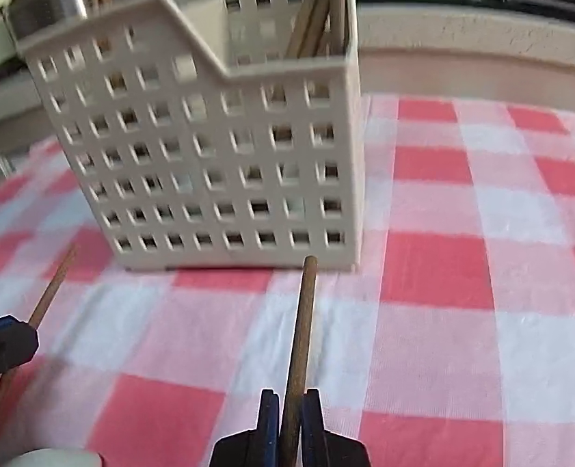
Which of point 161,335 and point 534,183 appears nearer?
point 161,335

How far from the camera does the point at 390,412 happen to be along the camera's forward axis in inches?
5.78

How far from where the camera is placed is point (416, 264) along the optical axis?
21.2 cm

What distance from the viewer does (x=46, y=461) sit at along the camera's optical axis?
135 millimetres

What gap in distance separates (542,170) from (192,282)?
10.25 inches

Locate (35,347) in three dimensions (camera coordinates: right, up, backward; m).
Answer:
(-0.117, -0.048, -0.164)

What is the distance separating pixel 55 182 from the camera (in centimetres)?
39.5

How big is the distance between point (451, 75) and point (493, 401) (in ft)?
1.150

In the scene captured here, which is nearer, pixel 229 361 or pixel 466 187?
pixel 229 361

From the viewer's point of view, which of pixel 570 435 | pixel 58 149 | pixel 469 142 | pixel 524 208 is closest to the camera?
pixel 570 435

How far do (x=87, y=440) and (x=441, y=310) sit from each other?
171 mm

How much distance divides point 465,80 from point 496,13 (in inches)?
3.43

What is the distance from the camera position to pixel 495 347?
0.533ft

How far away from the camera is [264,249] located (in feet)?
0.694

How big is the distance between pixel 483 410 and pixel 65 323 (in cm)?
21.9

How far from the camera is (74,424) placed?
0.159 metres

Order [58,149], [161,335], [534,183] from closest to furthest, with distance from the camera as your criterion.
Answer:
[161,335]
[534,183]
[58,149]

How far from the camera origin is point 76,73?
16.4 cm

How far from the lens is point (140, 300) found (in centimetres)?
22.1

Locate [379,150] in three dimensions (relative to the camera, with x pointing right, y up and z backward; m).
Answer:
(0.071, 0.066, -0.322)

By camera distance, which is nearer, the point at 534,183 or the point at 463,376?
the point at 463,376

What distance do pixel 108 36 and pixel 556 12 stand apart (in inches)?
21.35

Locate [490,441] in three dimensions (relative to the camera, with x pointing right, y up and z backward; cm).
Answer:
(7.6, -7.4, -12.9)
